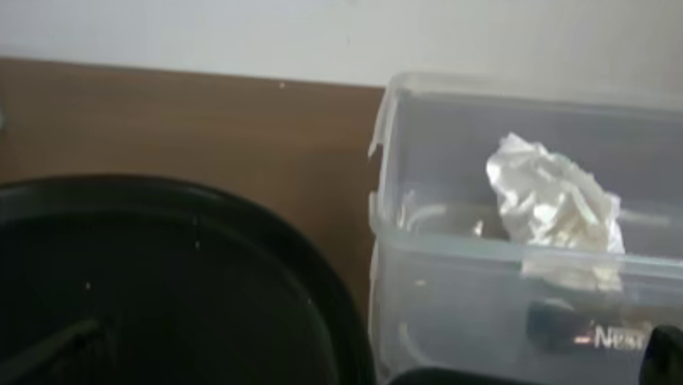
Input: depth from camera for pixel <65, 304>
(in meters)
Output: 0.339 meters.
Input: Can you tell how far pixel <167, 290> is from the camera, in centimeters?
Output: 34.7 centimeters.
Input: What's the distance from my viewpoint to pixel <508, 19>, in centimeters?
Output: 56.7 centimeters.
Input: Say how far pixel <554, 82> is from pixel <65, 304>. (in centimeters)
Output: 51.2 centimeters.
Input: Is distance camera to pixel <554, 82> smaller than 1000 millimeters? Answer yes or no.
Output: Yes.
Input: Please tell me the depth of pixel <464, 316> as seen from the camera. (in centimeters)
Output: 27.2 centimeters.
